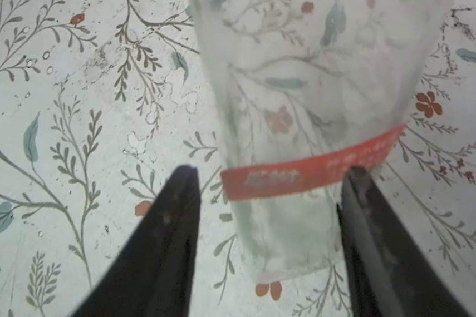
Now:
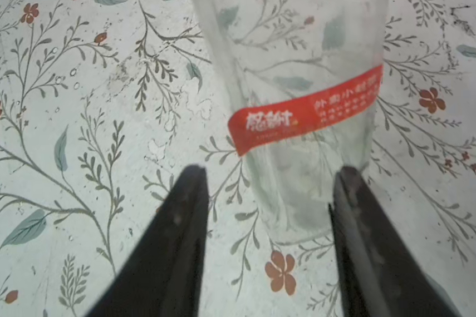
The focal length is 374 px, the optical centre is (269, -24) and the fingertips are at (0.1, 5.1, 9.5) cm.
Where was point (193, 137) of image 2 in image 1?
[177, 131]
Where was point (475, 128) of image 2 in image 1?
[471, 135]
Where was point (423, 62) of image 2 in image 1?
[422, 64]
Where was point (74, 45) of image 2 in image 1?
[48, 25]
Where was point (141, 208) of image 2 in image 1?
[119, 204]
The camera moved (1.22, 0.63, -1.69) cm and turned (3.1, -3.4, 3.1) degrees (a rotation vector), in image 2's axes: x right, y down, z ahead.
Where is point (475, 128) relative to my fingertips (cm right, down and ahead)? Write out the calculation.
In image 1: (471, 135)
Lens distortion: small
Without the rotation = (471, 135) rotated by (-3.1, 3.4, -3.1) degrees = (516, 153)
Disparity in x = 516 - 475 = 41 px
Pixels from centre = 516 - 269 = 247 px
Depth = (focal length × move right - pixels from centre × move ahead) / disparity = (374 × 1.22 - 247 × (-1.69)) / 41 = (456.28 - (-417.43)) / 41 = 873.71 / 41 = 21.3 cm
Right of the camera ≈ 11.8 cm
Down from the camera ≈ 8.1 cm
From the fingertips = (right, down, depth) - fingertips = (11.8, 8.1, 21.3) - (0.1, 5.1, 9.5) = (11.7, 3.0, 11.8) cm
Is that point where the fingertips would close? no
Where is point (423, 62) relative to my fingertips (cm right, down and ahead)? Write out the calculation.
In image 1: (422, 64)
Lens distortion: small
Without the rotation = (422, 64) rotated by (-3.1, 3.4, -3.1) degrees = (456, 79)
Disparity in x = 456 - 423 = 33 px
Pixels from centre = 456 - 269 = 187 px
Depth = (focal length × move right - pixels from centre × move ahead) / disparity = (374 × 1.22 - 187 × (-1.69)) / 33 = (456.28 - (-316.03)) / 33 = 772.31 / 33 = 23.4 cm
Right of the camera ≈ 9.7 cm
Down from the camera ≈ 5.0 cm
From the fingertips = (right, down, depth) - fingertips = (9.7, 5.0, 23.4) - (0.1, 5.1, 9.5) = (9.6, -0.1, 13.9) cm
Is that point where the fingertips would close? no
